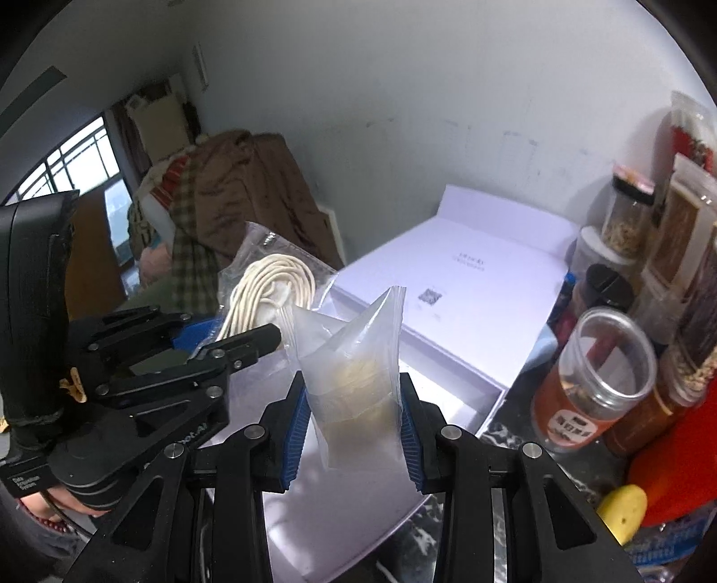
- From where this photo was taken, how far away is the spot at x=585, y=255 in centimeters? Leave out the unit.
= 22.4
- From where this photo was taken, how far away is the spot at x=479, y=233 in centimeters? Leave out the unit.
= 35.3
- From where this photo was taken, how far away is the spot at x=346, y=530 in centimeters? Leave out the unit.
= 17.1
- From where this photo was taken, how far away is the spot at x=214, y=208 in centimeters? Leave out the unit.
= 60.9
